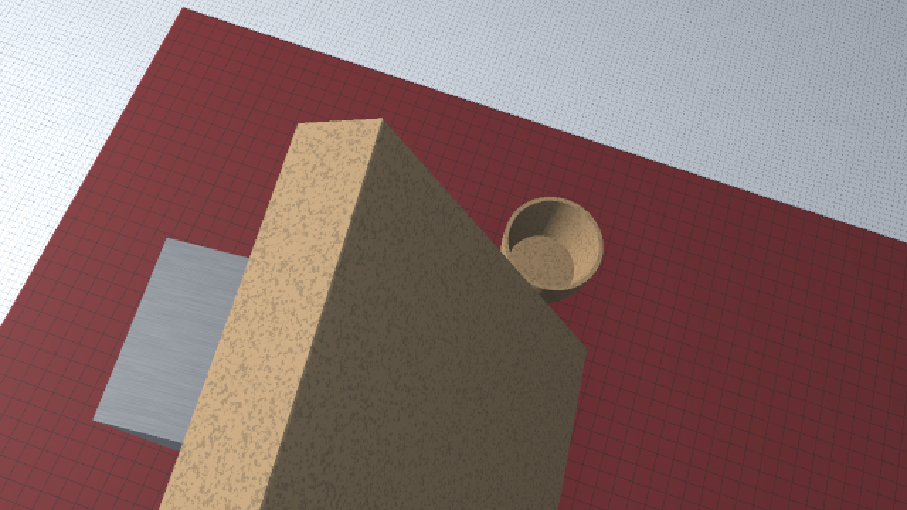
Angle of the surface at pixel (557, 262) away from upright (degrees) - 90°
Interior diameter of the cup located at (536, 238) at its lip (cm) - 4.7 centimeters
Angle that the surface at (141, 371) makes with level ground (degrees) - 0°
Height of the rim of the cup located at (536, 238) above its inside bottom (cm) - 3.8 centimeters
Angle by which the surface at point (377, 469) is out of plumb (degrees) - 30°
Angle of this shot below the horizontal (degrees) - 70°
